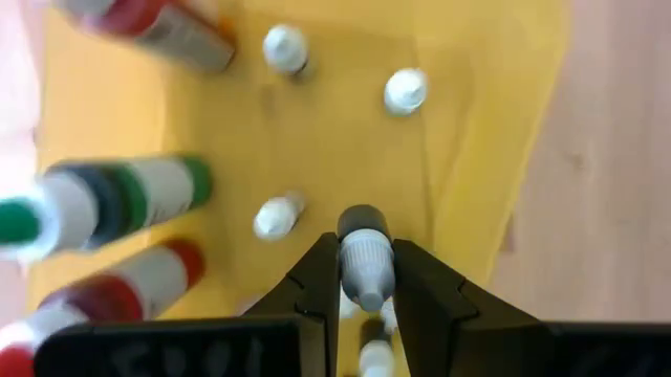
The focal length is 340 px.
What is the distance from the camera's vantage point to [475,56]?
17.4cm

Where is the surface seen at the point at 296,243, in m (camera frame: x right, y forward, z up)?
(-0.025, 0.200, -0.031)

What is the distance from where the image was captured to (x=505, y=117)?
0.18 m

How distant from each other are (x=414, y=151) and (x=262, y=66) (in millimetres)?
95

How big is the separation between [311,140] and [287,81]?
1.38 inches

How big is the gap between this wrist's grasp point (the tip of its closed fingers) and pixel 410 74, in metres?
0.08

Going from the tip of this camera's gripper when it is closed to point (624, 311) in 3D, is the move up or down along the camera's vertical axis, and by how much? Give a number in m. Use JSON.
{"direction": "down", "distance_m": 0.048}

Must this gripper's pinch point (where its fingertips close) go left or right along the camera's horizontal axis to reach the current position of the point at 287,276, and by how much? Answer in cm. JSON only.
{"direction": "left", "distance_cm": 2.1}

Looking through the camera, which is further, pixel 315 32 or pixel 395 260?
pixel 315 32

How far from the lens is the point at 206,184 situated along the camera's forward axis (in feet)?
0.63

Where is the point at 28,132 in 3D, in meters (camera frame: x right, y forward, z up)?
(-0.190, 0.206, 0.036)

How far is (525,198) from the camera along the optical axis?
0.601 ft

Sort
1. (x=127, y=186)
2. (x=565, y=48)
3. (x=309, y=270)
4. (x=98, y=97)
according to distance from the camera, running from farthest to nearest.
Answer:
1. (x=98, y=97)
2. (x=565, y=48)
3. (x=127, y=186)
4. (x=309, y=270)

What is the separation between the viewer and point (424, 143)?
184 millimetres

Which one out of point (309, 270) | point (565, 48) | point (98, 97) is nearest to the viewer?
point (309, 270)

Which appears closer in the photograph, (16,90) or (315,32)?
(315,32)

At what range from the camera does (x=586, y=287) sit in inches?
7.37

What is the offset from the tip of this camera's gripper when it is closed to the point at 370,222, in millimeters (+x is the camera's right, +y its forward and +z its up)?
(0, -1, 9)

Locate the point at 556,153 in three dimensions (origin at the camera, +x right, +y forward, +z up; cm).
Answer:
(11.5, 17.8, 2.0)

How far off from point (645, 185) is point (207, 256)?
0.810 feet

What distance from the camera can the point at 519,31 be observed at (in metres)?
0.17

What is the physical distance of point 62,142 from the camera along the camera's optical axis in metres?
0.20

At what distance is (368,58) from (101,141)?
165 millimetres

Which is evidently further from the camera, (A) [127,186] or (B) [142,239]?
(B) [142,239]

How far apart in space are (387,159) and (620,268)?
0.14m

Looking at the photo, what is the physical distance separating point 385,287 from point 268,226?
0.08m

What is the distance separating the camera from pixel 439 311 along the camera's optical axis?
6.4cm
